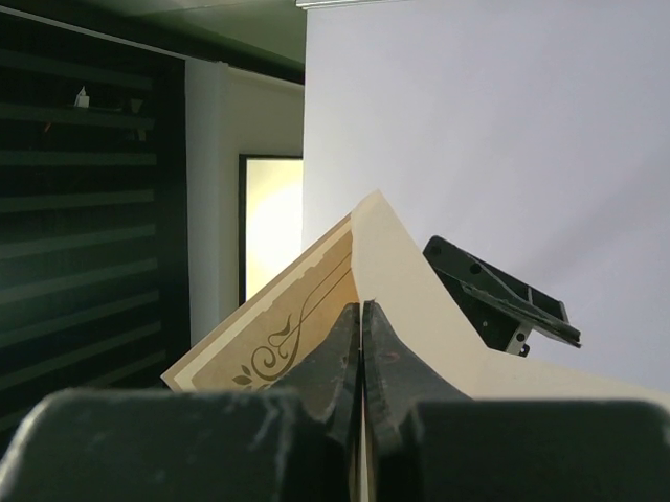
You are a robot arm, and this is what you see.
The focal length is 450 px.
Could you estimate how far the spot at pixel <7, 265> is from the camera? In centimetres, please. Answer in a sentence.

From the lens, the spot at pixel <7, 265> is about 166.1cm away.

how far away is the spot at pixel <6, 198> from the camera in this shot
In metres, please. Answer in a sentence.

In this image, the depth of the spot at pixel <6, 198> is roughly 1.620m.

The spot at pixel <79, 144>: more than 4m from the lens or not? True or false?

False

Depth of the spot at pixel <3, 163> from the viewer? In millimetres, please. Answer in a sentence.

The distance between the lens and the spot at pixel <3, 163> is 1594mm.

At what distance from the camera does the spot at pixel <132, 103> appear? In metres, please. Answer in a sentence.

In camera coordinates, the spot at pixel <132, 103> has a depth of 1.955m.

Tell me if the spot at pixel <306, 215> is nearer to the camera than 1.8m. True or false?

True

